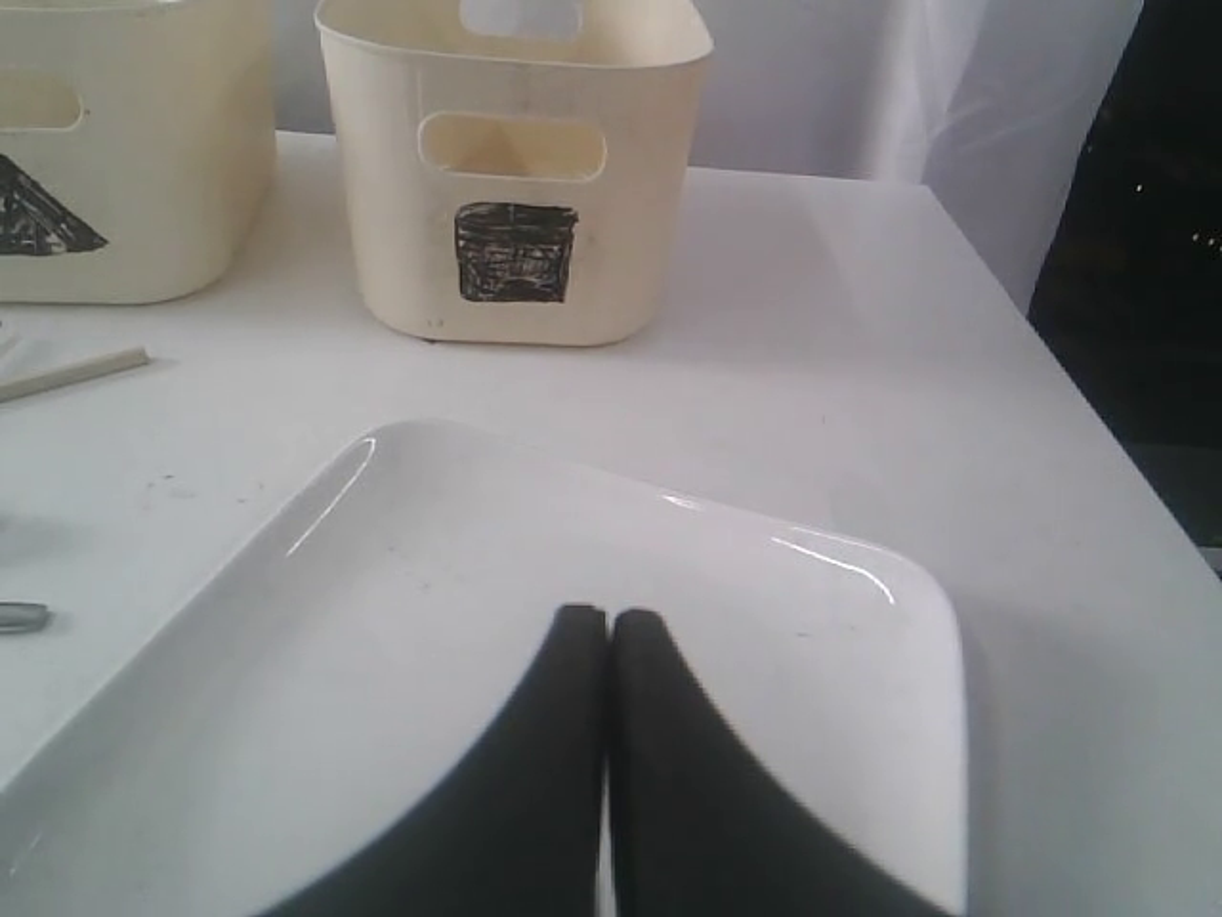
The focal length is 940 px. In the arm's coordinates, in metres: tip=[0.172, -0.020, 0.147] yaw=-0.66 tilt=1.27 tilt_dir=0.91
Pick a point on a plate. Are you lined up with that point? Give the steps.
Plate: at (480, 652)
Spot straight below the gripper: below the image
Error right in the image ≈ -0.036 m
Error up in the image ≈ 0.131 m
Image right, in the arm's axes = (cos(yaw), sin(yaw)) = (cos(-0.66), sin(-0.66)) = (0.790, -0.613)
Image up, in the arm's axes = (-sin(yaw), cos(yaw)) = (0.613, 0.790)
Move = error right · image right + error up · image up = -0.036 · (0.790, -0.613) + 0.131 · (0.613, 0.790) = (0.052, 0.126) m
New position = tip + move = (0.172, -0.020) + (0.052, 0.126) = (0.224, 0.106) m
Distance to move = √(0.052² + 0.126²) = 0.136 m
Lined up (within 0.02 m)? 0.136 ≥ 0.02, so no
